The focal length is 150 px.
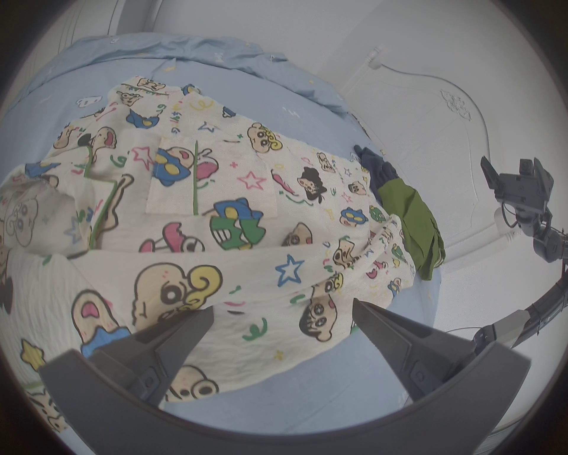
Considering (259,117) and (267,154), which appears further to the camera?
(259,117)

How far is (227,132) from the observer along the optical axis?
0.170m

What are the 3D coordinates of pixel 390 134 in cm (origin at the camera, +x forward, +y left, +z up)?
(72.1, -64.0, 55.9)

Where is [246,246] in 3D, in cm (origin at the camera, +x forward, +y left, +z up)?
(12.3, 3.0, -1.5)

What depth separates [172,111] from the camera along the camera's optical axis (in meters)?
0.133

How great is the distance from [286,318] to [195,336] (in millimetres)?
70

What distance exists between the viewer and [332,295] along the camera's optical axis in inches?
5.70

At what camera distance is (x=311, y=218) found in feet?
0.567

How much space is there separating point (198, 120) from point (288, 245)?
0.183 m

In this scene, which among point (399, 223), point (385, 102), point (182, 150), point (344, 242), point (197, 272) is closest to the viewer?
point (197, 272)

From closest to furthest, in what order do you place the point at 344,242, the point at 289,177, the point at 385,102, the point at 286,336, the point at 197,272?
the point at 197,272 < the point at 286,336 < the point at 344,242 < the point at 289,177 < the point at 385,102

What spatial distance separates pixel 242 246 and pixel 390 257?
0.803 ft

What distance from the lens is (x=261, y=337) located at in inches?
3.84

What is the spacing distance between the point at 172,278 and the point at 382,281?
0.842ft

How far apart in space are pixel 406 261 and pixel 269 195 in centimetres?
29.0

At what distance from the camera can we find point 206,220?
115mm

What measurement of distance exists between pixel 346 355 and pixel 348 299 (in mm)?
62

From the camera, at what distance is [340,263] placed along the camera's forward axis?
0.152 m

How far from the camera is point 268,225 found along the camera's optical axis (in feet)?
0.468

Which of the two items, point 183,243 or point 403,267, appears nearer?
point 183,243

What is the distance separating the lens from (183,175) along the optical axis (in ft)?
0.397

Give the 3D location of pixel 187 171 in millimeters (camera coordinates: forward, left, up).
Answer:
(125, 90, 52)

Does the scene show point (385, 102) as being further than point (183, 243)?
Yes
